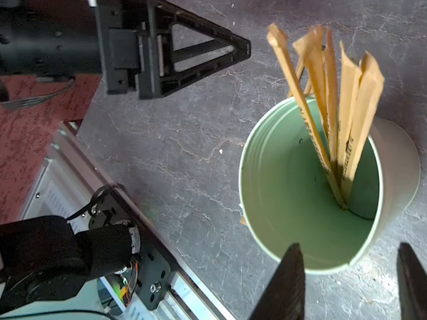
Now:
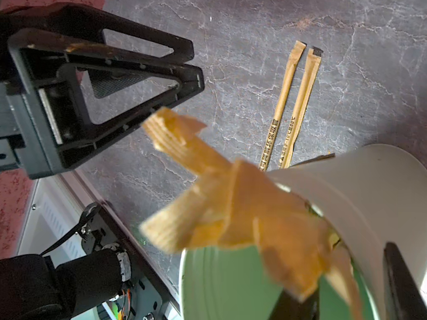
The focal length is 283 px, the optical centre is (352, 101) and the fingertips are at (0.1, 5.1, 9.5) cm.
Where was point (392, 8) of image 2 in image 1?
[384, 16]
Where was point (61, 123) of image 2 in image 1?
[164, 62]
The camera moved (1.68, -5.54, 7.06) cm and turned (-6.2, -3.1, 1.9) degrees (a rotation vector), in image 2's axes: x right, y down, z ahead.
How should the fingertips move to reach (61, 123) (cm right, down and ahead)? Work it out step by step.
Same point in image 1: (164, 62)
Lens distortion: small
Without the rotation = (164, 62) rotated by (6.2, 3.1, -1.9) degrees = (180, 38)
Parallax in x = 180 - 61 = 119 px
Pixels from centre = 180 - 352 = -172 px
Depth = (focal length * move right - pixels from centre * move ahead) / parallax = (283 * 1.68 - (-172) * 7.06) / 119 = (475.44 - (-1214.32)) / 119 = 1689.76 / 119 = 14.2 cm
Right of the camera = (x - centre x) * depth / focal length = (61 - 352) * 14.2 / 283 = -14.6 cm
Down from the camera = (y - centre y) * depth / focal length = (123 - 101) * 14.2 / 283 = 1.1 cm
From the fingertips = (right, down, depth) - fingertips = (-14.6, 1.1, 14.2) - (0.1, 5.1, 9.5) = (-14.7, -4.0, 4.7) cm
Between the fingers? no
